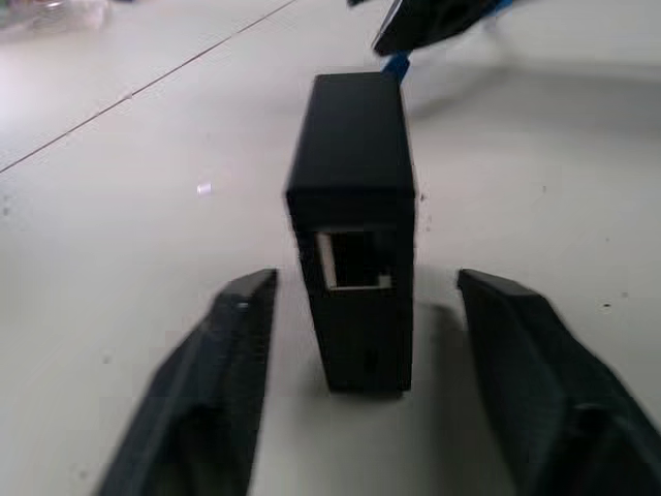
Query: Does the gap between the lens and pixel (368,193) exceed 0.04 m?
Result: Yes
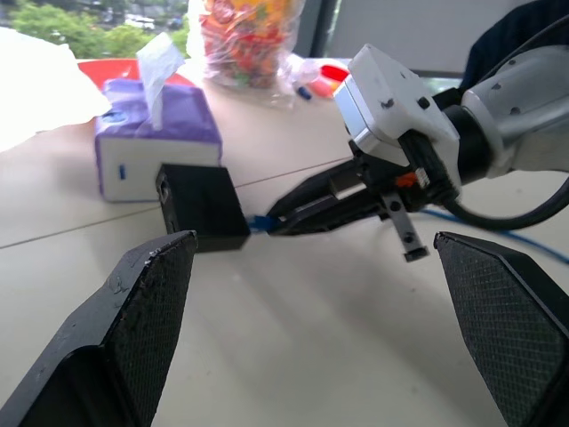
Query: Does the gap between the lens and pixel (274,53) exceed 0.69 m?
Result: No
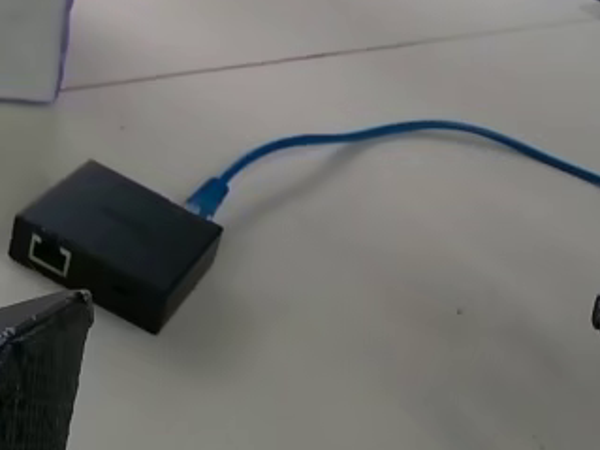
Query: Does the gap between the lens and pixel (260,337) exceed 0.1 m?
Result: Yes
